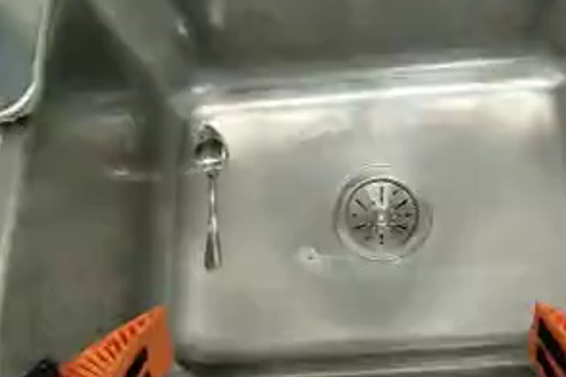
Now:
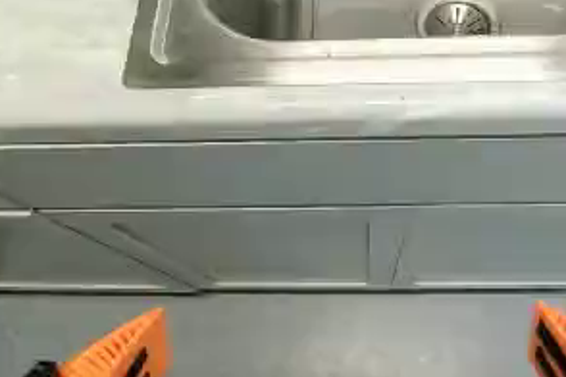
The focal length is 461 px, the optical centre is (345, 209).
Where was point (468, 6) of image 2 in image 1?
[392, 184]
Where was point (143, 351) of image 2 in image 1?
on the gripper
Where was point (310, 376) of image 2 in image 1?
out of view
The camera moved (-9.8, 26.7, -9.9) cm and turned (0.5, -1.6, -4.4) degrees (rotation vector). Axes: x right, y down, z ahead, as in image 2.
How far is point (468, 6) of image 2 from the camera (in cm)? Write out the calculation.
In image 1: (392, 184)
Lens distortion: small
Without the rotation = (392, 184) rotated by (-0.5, 1.6, 4.4) degrees = (407, 192)
Disparity in y = 192 - 6 = 186 px
Pixels from centre = 192 - 209 = -17 px
Depth = (focal length * move down - pixels from centre * move ahead) / disparity = (461 * 26.7 - (-17) * (-9.9)) / 186 = (12308.7 - 168.3) / 186 = 12140.4 / 186 = 65.3 cm
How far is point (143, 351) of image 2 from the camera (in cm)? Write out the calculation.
In image 1: it moves with the camera, so can't triangulate
Estimated depth ~ 16.2 cm
